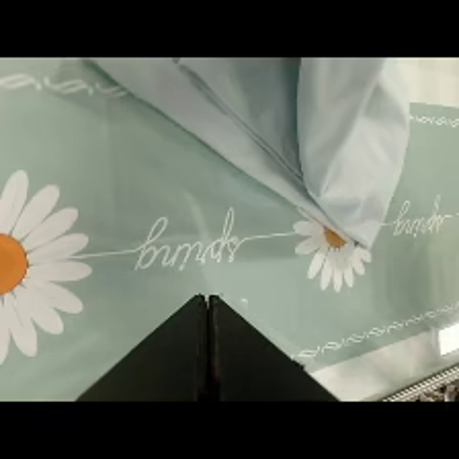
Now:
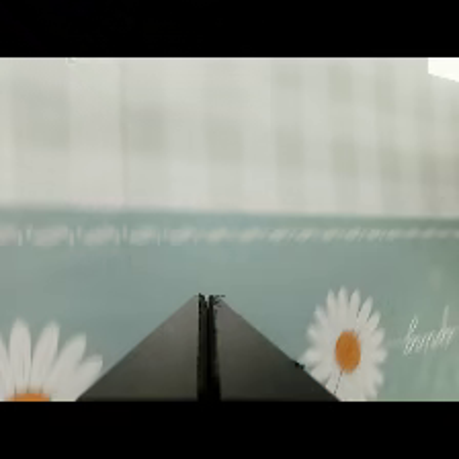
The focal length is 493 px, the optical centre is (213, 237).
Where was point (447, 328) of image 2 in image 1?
[437, 216]
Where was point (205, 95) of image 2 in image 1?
out of view
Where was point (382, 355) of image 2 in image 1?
[371, 235]
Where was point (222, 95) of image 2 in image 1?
out of view
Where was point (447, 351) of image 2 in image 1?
[436, 237]
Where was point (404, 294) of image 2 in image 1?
[398, 175]
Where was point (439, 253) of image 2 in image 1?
[437, 137]
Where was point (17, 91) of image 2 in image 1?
out of view
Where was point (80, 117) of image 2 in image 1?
out of view
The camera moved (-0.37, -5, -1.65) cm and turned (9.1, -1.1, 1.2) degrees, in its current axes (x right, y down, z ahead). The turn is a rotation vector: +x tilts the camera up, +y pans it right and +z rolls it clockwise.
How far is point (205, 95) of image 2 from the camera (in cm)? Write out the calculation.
Match in image 1: out of view, so can't triangulate
Depth by eye ≈ 41.2 cm
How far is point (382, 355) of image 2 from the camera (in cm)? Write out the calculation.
Match in image 1: (371, 235)
Lens distortion: small
Without the rotation = (371, 235) rotated by (-9.1, 1.1, -1.2) degrees = (384, 311)
Shift in y = 311 - 355 = -44 px
Pixels from centre = 311 - 237 = 74 px
Depth = (focal length × move down - pixels from centre × move ahead) / shift = (493 × (-5) - 74 × (-1.65)) / (-44) = (-2465 - (-122.1)) / (-44) = -2342.9 / (-44) = 53.2 cm
